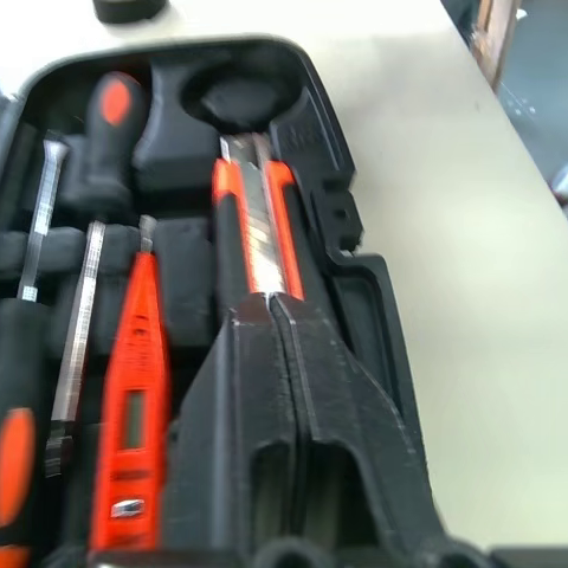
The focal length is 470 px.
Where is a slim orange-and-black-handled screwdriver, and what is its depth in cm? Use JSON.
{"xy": [129, 478], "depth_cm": 11.3}
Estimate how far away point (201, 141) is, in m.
0.19
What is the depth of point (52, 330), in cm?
14.8
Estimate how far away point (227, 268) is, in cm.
13.5
